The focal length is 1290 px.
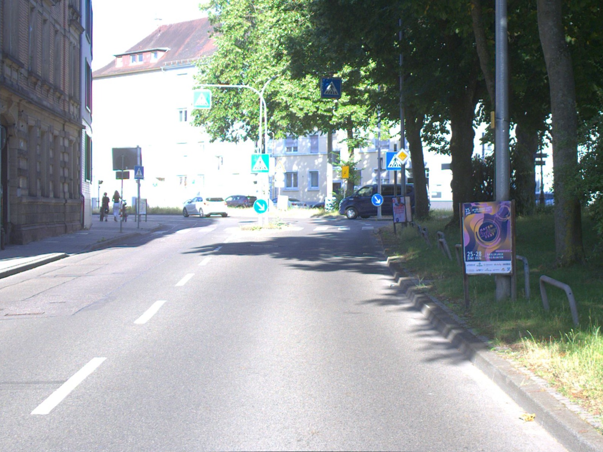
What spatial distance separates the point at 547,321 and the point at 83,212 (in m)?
37.3

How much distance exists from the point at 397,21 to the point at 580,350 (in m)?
31.4

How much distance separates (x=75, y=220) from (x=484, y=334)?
3475 centimetres

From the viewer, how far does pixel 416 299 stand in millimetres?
18135

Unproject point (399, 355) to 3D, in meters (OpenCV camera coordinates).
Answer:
(0.91, 1.19, 11.94)

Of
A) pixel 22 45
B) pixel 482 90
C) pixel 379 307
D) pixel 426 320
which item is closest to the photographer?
pixel 426 320

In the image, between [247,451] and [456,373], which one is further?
[456,373]

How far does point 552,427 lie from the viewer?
27.4ft

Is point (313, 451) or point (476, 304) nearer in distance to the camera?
point (313, 451)

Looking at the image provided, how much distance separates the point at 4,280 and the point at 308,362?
41.7ft

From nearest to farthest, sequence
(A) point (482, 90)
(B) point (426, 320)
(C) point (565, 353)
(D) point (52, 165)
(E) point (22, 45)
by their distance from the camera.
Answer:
(C) point (565, 353), (B) point (426, 320), (E) point (22, 45), (A) point (482, 90), (D) point (52, 165)

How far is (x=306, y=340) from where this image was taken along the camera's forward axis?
13058mm

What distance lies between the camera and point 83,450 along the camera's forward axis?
24.5 feet

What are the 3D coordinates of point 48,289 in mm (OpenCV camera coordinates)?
(-3890, 969, 19884)

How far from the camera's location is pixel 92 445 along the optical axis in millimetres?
7621

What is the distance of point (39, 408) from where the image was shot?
874 centimetres

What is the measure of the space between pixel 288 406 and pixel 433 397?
115 cm

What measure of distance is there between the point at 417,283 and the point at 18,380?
10582mm

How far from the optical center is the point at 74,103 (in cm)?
4636

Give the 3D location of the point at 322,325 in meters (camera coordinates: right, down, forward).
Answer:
(0.23, 1.11, 14.53)

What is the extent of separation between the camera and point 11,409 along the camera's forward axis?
877 centimetres

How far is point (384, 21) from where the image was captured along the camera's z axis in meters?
41.2

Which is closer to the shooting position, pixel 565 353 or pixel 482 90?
pixel 565 353
